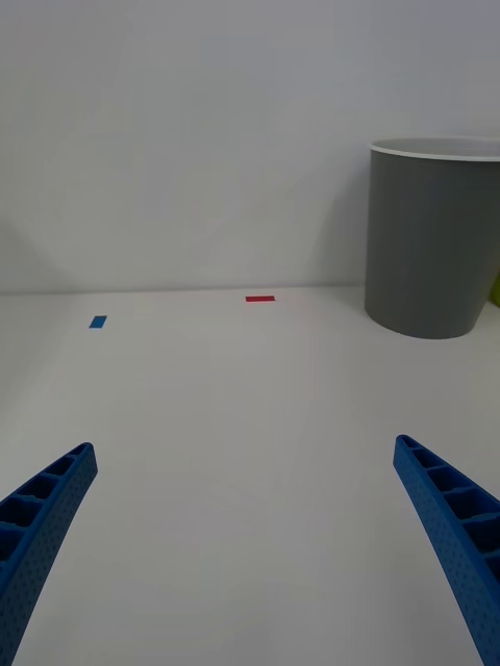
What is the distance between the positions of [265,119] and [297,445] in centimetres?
43.9

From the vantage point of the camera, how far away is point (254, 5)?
1.614ft

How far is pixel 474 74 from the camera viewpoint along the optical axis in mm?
543

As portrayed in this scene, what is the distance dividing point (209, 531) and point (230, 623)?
0.065 metres

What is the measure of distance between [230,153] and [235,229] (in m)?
0.111

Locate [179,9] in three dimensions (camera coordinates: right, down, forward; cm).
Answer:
(-8.3, -39.4, 49.0)

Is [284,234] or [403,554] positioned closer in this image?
[403,554]

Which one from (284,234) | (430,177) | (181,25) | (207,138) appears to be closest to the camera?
(430,177)

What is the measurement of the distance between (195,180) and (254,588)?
52.1 centimetres

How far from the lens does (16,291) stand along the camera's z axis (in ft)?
2.230

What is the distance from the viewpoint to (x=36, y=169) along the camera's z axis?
57.9 centimetres

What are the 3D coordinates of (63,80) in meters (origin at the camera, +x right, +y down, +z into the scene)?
(-0.240, -0.329, 0.524)

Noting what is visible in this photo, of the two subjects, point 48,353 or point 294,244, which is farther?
point 294,244

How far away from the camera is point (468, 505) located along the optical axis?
0.351 feet

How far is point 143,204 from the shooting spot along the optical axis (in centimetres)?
61.3

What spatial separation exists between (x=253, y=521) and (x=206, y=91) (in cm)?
52.2

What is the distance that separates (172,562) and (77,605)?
0.206 ft

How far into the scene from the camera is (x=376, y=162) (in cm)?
49.3

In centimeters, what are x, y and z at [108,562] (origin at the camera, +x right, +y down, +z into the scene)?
(-9.8, 15.9, 28.4)

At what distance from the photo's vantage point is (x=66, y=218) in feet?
2.027

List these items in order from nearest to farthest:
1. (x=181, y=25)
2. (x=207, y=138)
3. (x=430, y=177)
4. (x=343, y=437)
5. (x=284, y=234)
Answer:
(x=343, y=437) → (x=430, y=177) → (x=181, y=25) → (x=207, y=138) → (x=284, y=234)

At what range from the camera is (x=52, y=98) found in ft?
1.750

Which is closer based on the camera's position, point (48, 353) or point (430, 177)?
point (430, 177)
